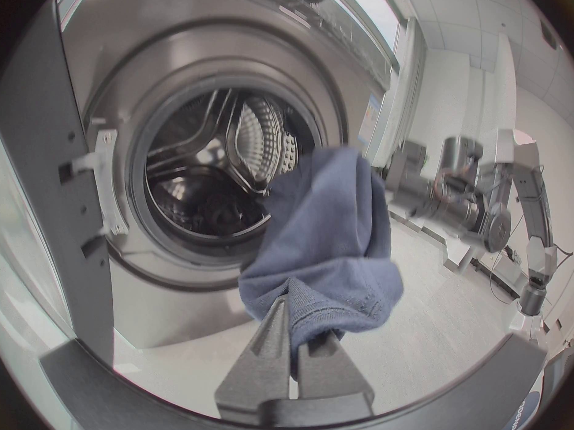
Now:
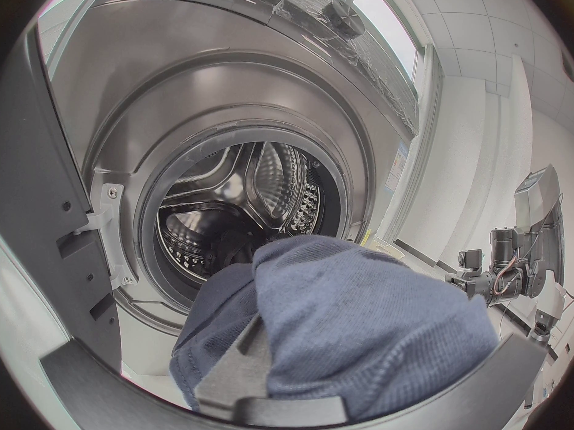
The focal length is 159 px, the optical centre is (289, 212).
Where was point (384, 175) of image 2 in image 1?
[358, 125]
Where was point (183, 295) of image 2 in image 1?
[173, 243]
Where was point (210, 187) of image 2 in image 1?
[195, 151]
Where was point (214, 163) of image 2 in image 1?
[197, 125]
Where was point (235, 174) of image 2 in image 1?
[217, 138]
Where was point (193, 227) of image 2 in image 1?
[179, 197]
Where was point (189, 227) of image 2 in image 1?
[175, 197]
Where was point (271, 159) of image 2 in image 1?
[250, 121]
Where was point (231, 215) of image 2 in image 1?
[215, 181]
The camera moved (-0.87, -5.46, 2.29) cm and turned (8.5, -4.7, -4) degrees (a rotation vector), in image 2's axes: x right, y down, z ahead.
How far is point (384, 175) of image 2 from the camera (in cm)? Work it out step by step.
Match in image 1: (358, 125)
Lens distortion: too large to triangulate
Depth ≈ 28.4 cm
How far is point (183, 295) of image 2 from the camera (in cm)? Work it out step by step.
Match in image 1: (173, 243)
Lens distortion: too large to triangulate
Depth ≈ 19.2 cm
